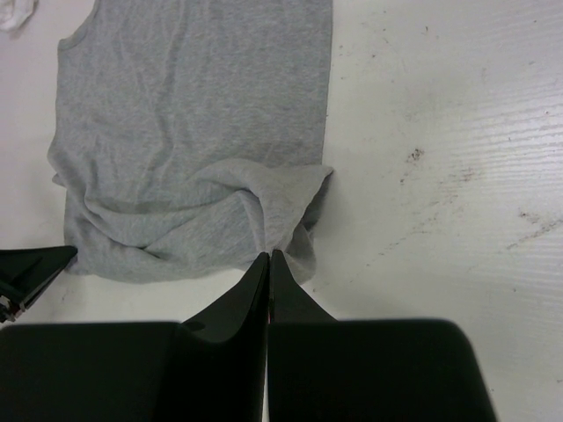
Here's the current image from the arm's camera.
Is point x=13, y=62 nearer the camera than point x=40, y=376, or is it the reverse? Reply in plain English.

Point x=40, y=376 sits closer.

depth check: point x=318, y=289 vs point x=488, y=282, which is farther
Reply in plain English.

Point x=318, y=289 is further.

Give the 3D distance separating point x=128, y=77 and point x=445, y=53. [millimetres] A rough figure will do. Reply in plain English.

~332mm

Camera-wise, point x=128, y=77 or point x=466, y=212, which is closer? Reply in plain English.

I'd say point x=466, y=212.

Need depth of point x=445, y=53 from the camera. [millimetres] A rough figure will do. Reply in plain English.

It's roughly 209mm from the lens.

how far is point x=488, y=282 from point x=466, y=212 in real life
[millimetres] A rough figure will do. Reply in plain English.

Roughly 41mm.

